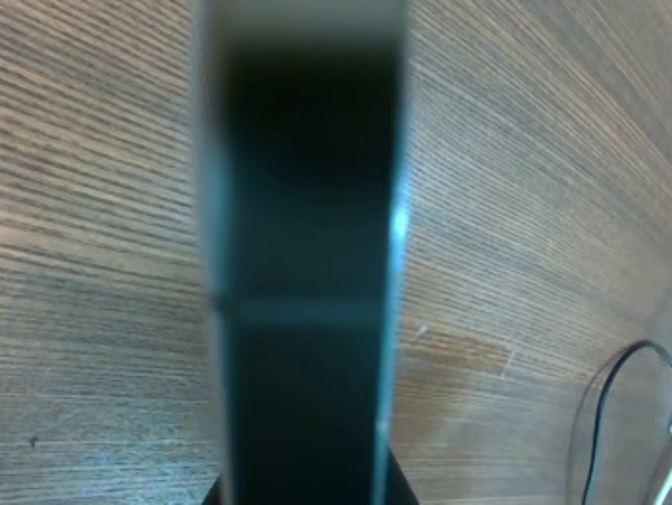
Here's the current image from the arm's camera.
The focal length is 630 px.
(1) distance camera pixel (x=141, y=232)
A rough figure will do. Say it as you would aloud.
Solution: Seven inches.
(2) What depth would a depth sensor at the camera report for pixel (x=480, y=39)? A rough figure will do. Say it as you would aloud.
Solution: Ten inches.
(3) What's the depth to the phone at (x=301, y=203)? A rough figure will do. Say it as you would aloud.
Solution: Two inches.
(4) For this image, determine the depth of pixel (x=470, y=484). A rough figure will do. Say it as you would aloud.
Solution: Fourteen inches.
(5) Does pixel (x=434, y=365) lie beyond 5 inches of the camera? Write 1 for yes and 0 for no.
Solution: 1
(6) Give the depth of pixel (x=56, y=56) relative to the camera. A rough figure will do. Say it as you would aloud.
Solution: Six inches.
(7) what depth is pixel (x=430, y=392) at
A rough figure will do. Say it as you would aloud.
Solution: Twelve inches.
